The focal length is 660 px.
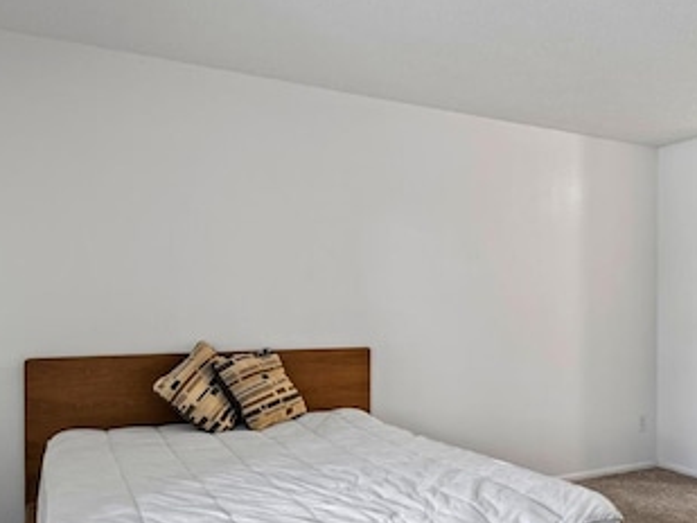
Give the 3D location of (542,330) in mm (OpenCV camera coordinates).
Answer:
(1324, 472, 4321)

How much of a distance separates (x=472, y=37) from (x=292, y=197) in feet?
4.12

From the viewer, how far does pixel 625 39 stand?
9.84 ft

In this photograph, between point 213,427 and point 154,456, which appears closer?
point 154,456

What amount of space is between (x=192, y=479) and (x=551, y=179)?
323 centimetres

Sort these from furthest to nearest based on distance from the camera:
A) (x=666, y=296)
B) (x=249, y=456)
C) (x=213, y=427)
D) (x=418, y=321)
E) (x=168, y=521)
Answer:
(x=666, y=296), (x=418, y=321), (x=213, y=427), (x=249, y=456), (x=168, y=521)

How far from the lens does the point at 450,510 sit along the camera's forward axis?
5.70 feet

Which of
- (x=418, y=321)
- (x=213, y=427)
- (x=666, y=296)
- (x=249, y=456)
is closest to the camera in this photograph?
(x=249, y=456)

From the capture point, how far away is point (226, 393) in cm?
320

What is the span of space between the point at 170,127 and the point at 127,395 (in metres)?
1.33

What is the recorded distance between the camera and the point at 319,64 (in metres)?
3.47

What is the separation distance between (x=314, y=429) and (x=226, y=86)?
1813mm

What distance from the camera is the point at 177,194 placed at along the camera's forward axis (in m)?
3.45

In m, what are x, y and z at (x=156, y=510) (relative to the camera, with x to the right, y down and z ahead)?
(-0.52, 0.69, 1.80)

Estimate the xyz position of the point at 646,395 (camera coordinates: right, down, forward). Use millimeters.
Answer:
(2230, 1001, 4617)

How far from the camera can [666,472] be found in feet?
14.5

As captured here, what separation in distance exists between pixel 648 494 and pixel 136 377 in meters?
3.11

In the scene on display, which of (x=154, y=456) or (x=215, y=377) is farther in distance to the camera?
(x=215, y=377)

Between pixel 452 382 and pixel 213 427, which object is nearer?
pixel 213 427

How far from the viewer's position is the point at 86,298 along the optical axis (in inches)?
127

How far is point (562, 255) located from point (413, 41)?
1.99 metres

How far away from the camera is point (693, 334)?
439cm

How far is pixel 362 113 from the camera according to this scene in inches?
154
